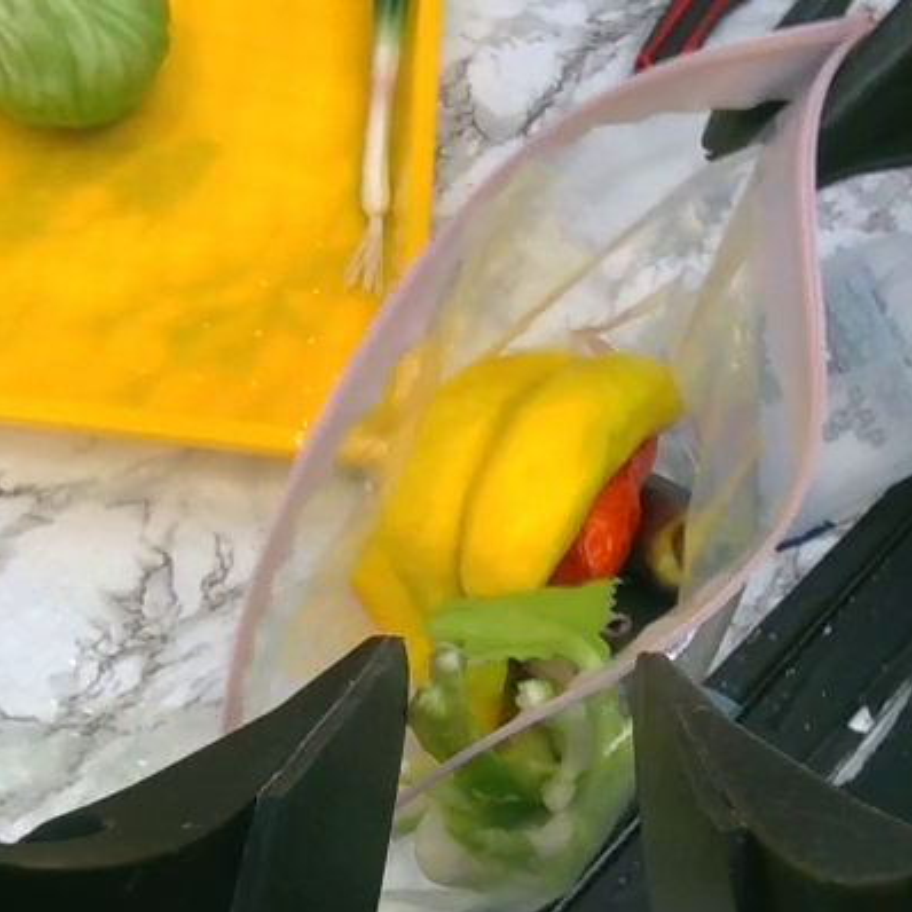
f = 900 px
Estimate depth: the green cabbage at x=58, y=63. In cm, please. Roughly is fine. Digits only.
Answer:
38
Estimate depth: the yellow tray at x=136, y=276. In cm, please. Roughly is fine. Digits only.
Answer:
43
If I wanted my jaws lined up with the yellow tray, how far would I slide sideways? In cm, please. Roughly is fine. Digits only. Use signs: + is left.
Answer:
20
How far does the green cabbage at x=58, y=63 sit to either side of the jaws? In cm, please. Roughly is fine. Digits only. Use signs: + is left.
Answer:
20
